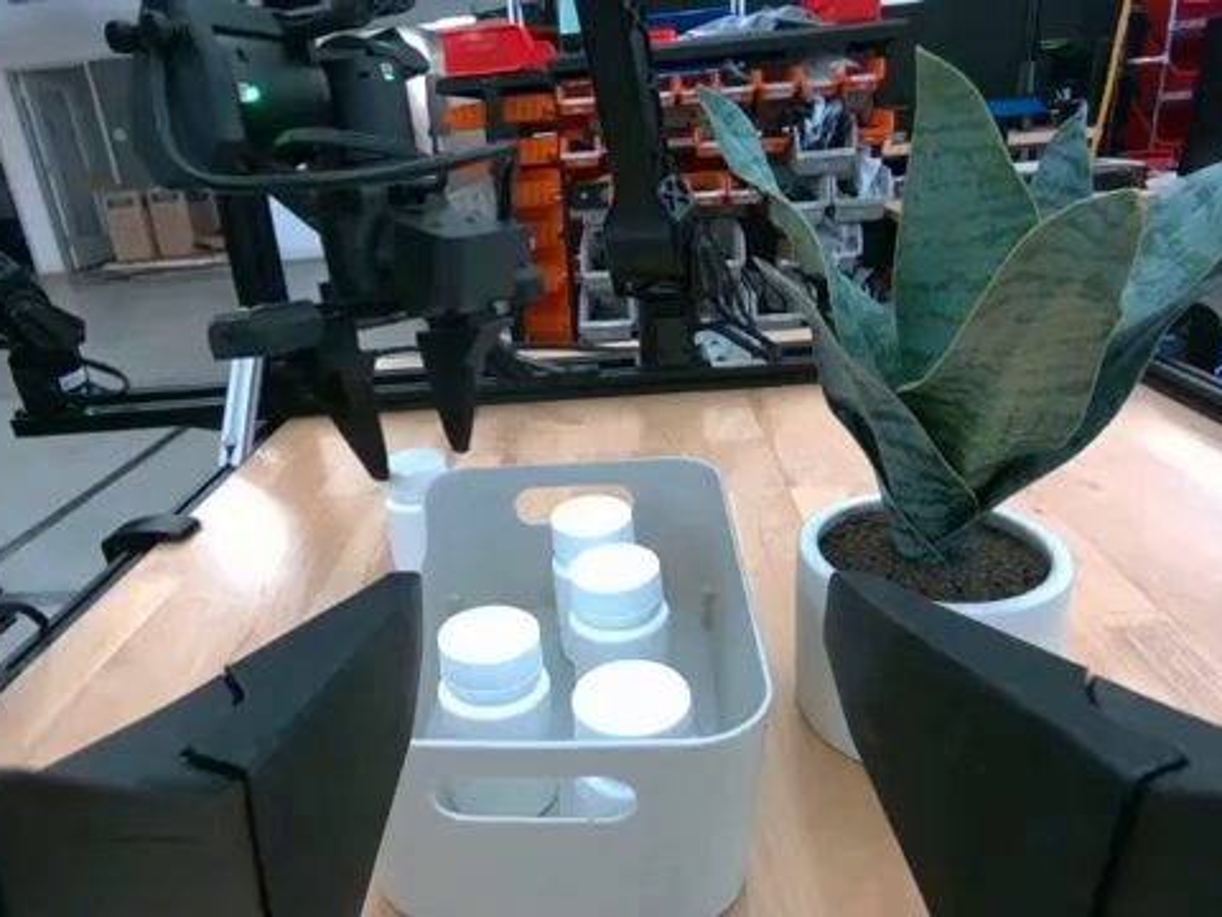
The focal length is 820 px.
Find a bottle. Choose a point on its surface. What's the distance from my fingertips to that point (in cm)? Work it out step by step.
Where the fingertips would meet: at (621, 602), depth: about 10.9 cm
Bottle: at (619, 602), depth: about 30.9 cm
Ahead = object depth - fingertip depth = 30.9 - 10.9 = 20.0 cm
Right of the fingertips: about 1.9 cm
Down from the fingertips: about 3.4 cm
Distance = sqrt(ahead^2 + right^2 + down^2) = sqrt(20.0^2 + 1.9^2 + 3.4^2) = 20.4 cm
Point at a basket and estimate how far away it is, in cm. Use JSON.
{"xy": [653, 862], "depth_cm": 23.7}
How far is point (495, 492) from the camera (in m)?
0.41
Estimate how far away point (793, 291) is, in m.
0.27
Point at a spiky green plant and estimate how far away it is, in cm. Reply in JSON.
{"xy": [981, 378], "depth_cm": 23.4}
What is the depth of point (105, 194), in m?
4.66
